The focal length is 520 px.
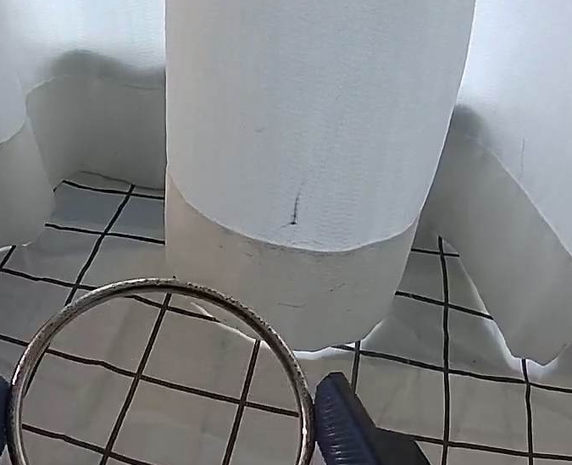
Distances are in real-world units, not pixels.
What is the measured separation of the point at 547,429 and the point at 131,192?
0.265m

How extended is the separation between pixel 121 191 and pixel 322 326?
0.504 feet

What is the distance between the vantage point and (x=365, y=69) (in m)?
0.139

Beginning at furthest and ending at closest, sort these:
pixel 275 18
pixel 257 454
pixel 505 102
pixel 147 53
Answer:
pixel 147 53, pixel 505 102, pixel 257 454, pixel 275 18

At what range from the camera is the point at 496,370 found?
0.241 metres

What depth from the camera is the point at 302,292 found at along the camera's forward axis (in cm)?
19.9

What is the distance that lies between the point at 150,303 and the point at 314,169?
4.75 inches

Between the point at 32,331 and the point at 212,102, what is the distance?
0.474ft

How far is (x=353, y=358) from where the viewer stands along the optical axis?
0.237m

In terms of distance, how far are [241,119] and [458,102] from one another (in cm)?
14.0

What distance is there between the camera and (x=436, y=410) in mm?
222

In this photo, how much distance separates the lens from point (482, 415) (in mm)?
223

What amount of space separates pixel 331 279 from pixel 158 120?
139 millimetres

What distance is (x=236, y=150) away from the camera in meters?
0.162

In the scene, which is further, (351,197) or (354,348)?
(354,348)

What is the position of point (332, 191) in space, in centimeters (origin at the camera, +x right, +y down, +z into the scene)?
(1.5, -1.3, 16.8)

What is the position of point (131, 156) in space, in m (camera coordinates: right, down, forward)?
(-0.088, -0.045, 0.292)

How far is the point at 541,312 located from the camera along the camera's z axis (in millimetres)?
222

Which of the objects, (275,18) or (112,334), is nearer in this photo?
(275,18)

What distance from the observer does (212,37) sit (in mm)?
140

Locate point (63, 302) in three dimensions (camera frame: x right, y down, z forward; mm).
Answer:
(-107, 34, 235)

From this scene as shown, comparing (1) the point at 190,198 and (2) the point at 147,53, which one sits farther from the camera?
(2) the point at 147,53

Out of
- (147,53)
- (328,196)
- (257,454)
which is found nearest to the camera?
(328,196)
